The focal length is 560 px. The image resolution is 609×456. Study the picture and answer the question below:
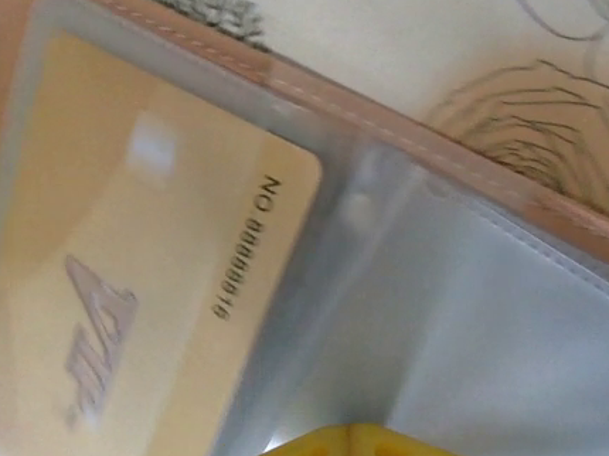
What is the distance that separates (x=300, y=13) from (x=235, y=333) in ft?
0.182

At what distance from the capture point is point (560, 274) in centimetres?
8.1

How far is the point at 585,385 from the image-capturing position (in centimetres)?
8.2

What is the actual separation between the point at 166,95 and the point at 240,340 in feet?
0.147

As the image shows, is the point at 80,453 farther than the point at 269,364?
Yes

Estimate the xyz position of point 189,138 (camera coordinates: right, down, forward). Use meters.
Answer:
(-0.020, -0.015, 0.097)

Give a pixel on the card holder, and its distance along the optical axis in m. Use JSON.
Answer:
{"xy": [551, 228], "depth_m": 0.080}

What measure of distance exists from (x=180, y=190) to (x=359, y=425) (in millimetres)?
50

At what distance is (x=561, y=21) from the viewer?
0.076 metres

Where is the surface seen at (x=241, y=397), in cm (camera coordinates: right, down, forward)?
(-1.2, 3.1, 10.2)

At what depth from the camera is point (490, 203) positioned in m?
0.083

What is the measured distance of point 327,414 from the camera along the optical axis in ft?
0.320

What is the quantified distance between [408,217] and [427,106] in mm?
17

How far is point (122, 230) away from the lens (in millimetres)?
105

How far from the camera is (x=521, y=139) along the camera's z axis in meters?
0.081

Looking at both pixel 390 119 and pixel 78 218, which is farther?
pixel 78 218

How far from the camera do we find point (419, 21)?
83 millimetres
